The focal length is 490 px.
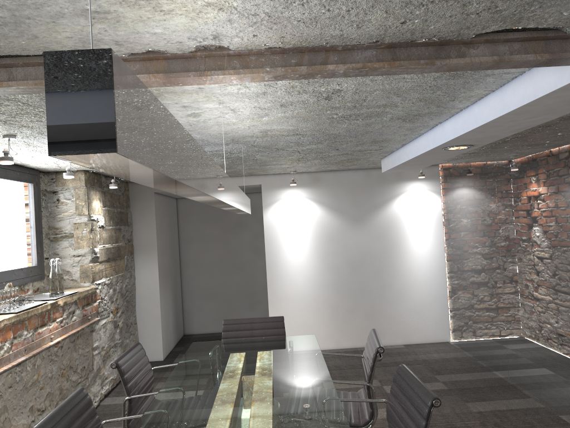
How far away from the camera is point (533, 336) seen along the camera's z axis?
13.2 feet

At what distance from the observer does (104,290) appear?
4806mm

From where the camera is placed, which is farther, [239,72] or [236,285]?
[236,285]

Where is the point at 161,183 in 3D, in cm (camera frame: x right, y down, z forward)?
(-22, -6, 89)

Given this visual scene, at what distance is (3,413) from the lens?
2.95 metres

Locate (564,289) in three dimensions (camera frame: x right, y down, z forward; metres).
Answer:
(2.01, 0.54, 3.55)

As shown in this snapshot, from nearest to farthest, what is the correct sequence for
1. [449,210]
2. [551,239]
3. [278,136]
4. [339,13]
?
[339,13]
[278,136]
[551,239]
[449,210]

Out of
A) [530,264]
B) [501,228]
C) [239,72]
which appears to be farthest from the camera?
[501,228]

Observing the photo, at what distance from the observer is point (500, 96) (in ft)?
8.04

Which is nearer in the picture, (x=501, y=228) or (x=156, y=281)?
(x=501, y=228)

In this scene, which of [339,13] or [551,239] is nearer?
[339,13]

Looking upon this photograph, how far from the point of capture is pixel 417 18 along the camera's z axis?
1525 mm

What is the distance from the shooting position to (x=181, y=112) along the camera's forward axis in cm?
256

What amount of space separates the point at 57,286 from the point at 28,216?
0.74 metres

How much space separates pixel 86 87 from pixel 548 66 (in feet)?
5.87

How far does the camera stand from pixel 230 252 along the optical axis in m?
7.30

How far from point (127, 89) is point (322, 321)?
5594 millimetres

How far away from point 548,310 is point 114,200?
4.23 metres

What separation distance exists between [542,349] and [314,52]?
3.32 metres

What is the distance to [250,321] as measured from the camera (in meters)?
3.77

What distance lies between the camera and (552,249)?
12.0 ft

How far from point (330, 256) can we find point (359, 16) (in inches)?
182

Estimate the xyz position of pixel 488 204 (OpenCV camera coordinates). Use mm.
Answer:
(1942, -93, 4713)
